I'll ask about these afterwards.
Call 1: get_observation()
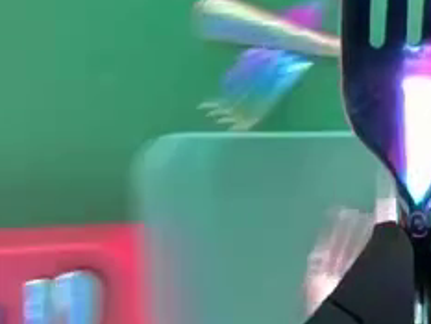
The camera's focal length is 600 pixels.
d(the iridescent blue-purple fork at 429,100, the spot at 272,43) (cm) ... 20
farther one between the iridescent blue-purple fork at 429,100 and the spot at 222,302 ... spot at 222,302
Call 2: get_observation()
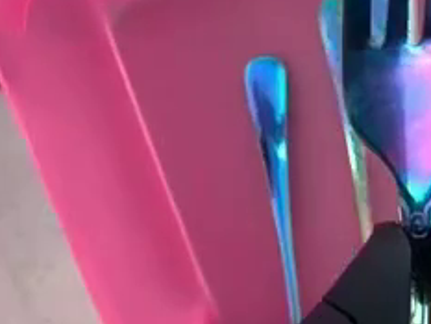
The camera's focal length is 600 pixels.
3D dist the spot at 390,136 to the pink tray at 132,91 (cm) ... 18
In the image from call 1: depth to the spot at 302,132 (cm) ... 30
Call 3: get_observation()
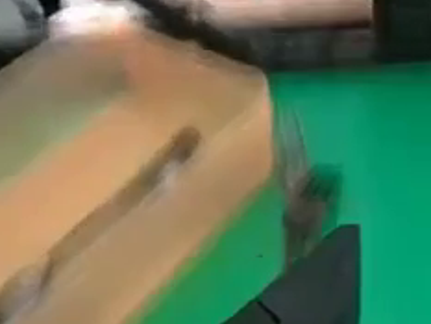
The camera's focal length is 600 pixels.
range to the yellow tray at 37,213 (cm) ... 45
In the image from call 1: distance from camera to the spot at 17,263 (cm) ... 35
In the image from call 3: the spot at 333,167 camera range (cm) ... 41
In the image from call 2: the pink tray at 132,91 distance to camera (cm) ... 27
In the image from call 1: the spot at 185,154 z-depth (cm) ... 32
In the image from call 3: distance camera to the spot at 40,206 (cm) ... 46
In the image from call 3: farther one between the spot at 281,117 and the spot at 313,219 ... spot at 281,117
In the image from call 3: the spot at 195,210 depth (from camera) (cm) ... 37
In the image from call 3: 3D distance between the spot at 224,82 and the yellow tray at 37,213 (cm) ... 16
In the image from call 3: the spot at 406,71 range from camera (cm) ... 46
